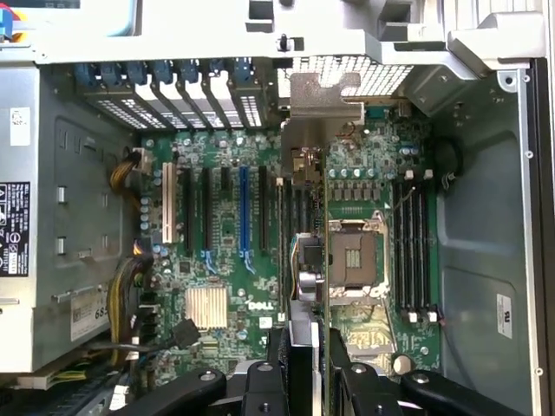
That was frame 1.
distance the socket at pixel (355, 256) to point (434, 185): 11.6 cm
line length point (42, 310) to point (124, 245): 12.2 cm
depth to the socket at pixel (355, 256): 36.8 cm
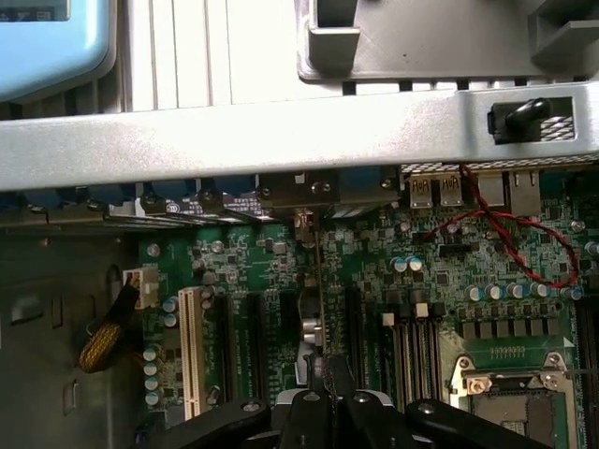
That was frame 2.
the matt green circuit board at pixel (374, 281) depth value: 23.5 cm
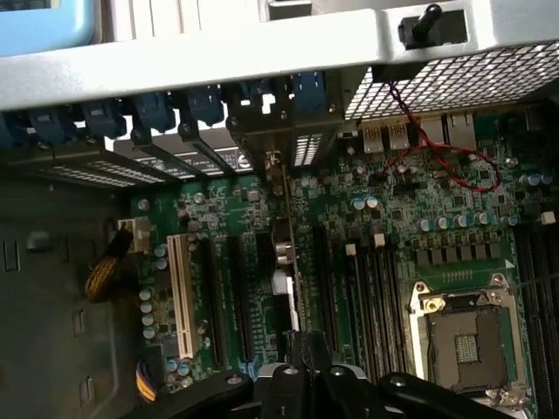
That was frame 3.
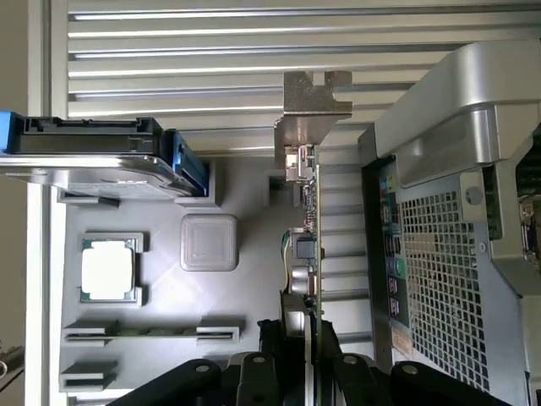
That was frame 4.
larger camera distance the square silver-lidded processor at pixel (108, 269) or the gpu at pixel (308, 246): the square silver-lidded processor
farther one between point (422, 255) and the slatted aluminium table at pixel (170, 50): the slatted aluminium table at pixel (170, 50)
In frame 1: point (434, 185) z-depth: 36.7 cm
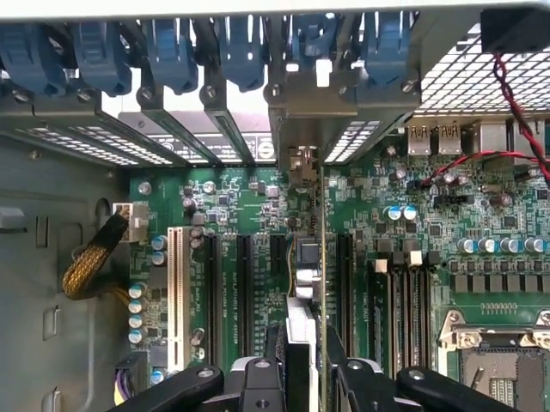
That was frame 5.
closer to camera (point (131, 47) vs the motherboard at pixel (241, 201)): point (131, 47)
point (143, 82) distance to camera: 10.6 cm
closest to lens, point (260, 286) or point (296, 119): point (296, 119)
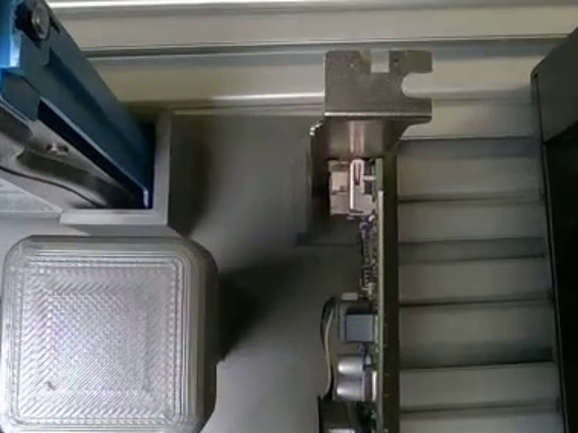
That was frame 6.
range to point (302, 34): 24.2 cm
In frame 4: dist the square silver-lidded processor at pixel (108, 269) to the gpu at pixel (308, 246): 21.5 cm
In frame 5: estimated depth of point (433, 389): 9.2 cm
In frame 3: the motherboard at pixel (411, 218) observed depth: 24.9 cm
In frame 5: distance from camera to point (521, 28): 7.6 cm
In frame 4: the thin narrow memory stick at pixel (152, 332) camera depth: 28.4 cm
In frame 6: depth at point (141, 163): 18.5 cm
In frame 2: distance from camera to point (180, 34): 26.4 cm
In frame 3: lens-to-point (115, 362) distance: 22.3 cm
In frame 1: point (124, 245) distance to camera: 35.2 cm
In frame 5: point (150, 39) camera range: 9.2 cm
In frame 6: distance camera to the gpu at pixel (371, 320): 14.4 cm
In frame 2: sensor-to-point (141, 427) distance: 21.8 cm
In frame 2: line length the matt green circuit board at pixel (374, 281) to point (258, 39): 18.8 cm
